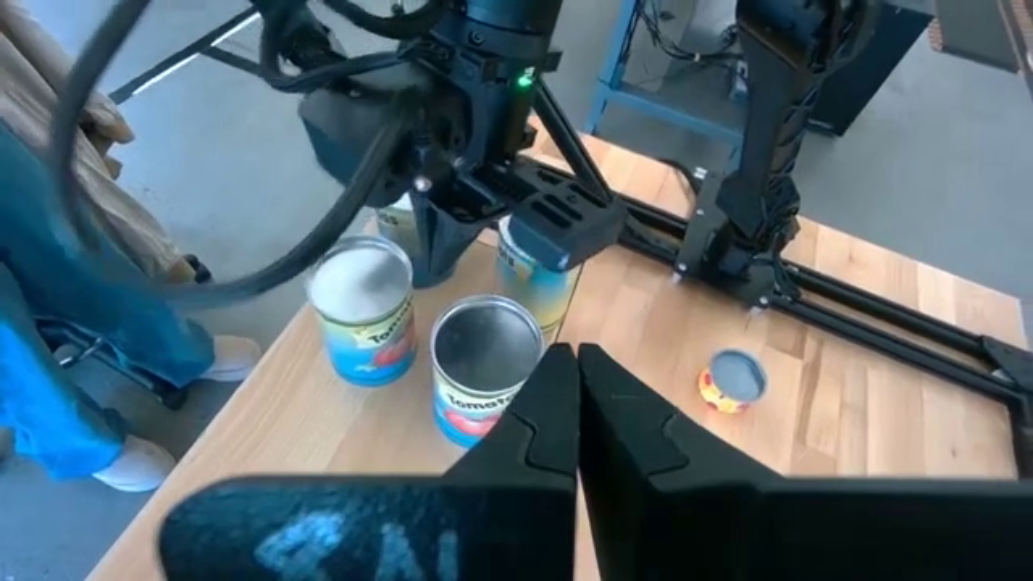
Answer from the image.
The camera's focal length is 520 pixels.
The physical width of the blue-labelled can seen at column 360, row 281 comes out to 57 mm.
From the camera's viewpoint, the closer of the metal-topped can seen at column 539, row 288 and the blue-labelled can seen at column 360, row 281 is the blue-labelled can.
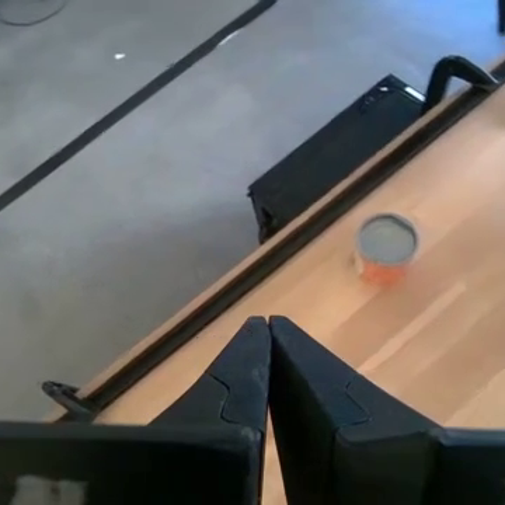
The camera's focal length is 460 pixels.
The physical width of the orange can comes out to 63 mm.
